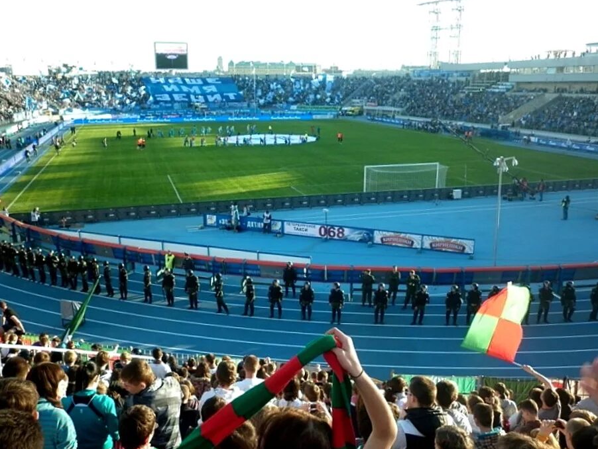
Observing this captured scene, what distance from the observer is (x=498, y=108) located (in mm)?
77403

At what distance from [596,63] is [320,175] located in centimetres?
4409

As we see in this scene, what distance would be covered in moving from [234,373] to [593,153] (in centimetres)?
5415

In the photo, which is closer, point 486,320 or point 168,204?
point 486,320

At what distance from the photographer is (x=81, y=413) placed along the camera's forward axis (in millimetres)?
4877

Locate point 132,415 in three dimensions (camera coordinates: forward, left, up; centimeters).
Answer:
(377, 106, -122)

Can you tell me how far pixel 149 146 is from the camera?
5473 centimetres

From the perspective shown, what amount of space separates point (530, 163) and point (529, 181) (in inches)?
311

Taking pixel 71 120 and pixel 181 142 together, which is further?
pixel 71 120

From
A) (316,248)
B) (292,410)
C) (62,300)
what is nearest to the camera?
(292,410)

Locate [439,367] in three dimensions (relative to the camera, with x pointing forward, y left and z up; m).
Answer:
(15.38, -3.67, -3.73)

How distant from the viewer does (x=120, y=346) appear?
16776 mm

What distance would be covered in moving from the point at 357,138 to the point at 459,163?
16.7 metres

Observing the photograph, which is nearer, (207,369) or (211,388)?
(211,388)

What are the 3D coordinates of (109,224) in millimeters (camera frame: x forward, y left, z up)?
(29793, 9515, 17)

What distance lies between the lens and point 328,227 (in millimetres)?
26701

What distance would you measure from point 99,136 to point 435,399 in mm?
63729

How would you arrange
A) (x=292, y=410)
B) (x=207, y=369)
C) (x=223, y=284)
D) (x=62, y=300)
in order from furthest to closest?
(x=223, y=284)
(x=62, y=300)
(x=207, y=369)
(x=292, y=410)

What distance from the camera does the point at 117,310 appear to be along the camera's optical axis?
19235mm

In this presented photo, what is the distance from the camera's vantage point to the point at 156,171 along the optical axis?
42887 millimetres

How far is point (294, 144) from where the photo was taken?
5709 cm

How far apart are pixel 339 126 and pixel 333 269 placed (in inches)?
2211

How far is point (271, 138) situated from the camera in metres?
60.3
